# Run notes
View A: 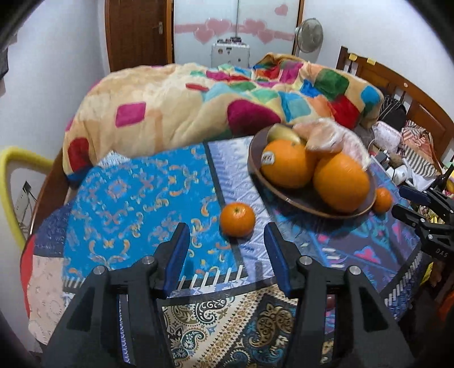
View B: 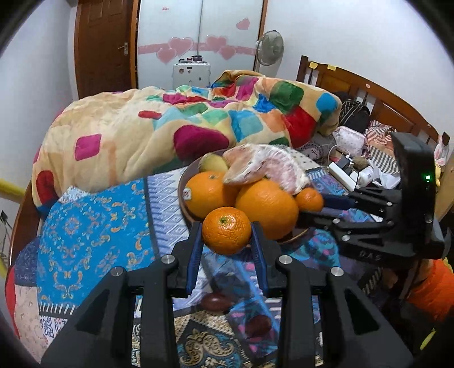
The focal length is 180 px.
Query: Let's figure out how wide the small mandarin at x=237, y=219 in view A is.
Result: 3.3 cm
